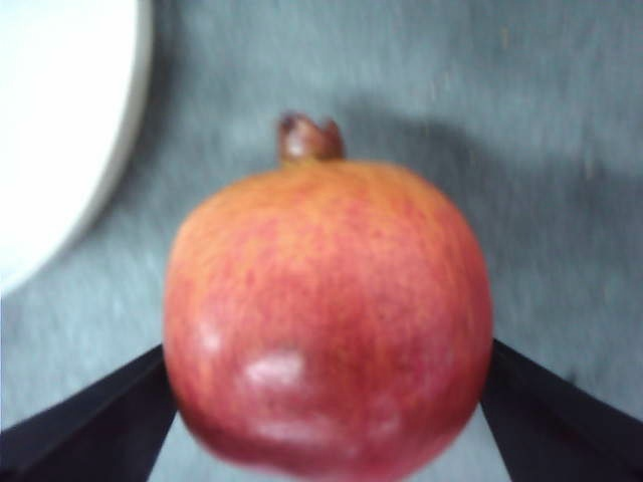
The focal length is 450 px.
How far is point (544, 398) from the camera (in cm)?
9.0
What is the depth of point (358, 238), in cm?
8.2
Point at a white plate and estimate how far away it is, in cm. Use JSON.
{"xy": [60, 121], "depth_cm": 17.8}
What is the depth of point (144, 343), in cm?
17.5
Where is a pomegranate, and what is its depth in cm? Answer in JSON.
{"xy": [327, 312], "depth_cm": 7.8}
